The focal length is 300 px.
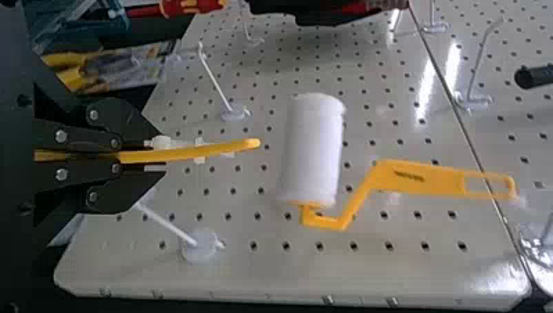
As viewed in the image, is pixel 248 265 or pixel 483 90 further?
pixel 483 90

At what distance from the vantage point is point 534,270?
21.9 cm

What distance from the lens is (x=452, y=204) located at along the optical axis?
263mm

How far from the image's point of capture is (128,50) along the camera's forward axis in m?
0.35

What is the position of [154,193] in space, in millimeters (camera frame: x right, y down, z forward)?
(-130, 39, 324)

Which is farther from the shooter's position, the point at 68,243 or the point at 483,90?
the point at 483,90

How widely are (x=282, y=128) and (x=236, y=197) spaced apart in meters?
0.10

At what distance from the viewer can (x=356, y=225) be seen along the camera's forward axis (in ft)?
0.87

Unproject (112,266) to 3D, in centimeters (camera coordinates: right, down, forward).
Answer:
(-14.8, 10.0, 27.7)

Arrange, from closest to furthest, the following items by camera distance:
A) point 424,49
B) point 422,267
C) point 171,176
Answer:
point 422,267, point 171,176, point 424,49

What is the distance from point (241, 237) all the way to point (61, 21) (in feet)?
1.37

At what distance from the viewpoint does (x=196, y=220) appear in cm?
29.3

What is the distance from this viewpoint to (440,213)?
260 millimetres

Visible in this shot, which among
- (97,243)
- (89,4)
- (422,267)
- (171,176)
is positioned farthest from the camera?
(89,4)

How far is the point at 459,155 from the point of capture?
0.968ft

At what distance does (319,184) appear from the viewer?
17.2 centimetres

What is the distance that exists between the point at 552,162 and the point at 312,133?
0.843ft

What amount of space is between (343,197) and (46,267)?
0.31m

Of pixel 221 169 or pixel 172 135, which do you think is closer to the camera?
pixel 221 169

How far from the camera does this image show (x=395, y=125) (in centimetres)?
33.3

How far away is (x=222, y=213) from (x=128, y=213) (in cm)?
10.1

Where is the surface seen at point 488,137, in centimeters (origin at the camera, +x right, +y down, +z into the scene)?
(22.0, -2.0, 30.3)

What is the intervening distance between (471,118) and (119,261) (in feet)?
1.27
